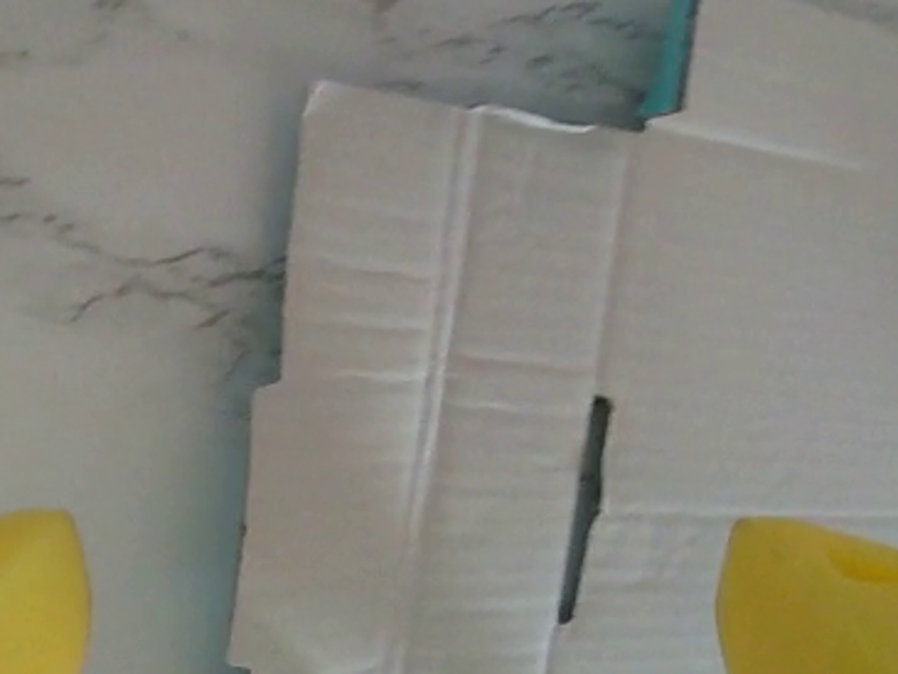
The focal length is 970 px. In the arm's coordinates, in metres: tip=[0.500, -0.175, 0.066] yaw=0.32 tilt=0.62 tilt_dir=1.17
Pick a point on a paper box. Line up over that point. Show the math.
Paper box: at (867, 296)
Spot straight below the gripper: (256, 443)
Gap right in the image ≈ 0.121 m
Gap up in the image ≈ 0.019 m
Image right, in the arm's axes = (cos(yaw), sin(yaw)) = (cos(0.32), sin(0.32)) = (0.949, 0.315)
Image up, in the arm's axes = (-sin(yaw), cos(yaw)) = (-0.315, 0.949)
Move = gap right · image right + gap up · image up = 0.121 · (0.949, 0.315) + 0.019 · (-0.315, 0.949) = (0.109, 0.056) m
Goal = tip + move = (0.500, -0.175) + (0.109, 0.056) = (0.609, -0.119) m
Distance to move = √(0.109² + 0.056²) = 0.123 m
Lined up already (within 0.02 m)? 0.123 ≥ 0.02, so no
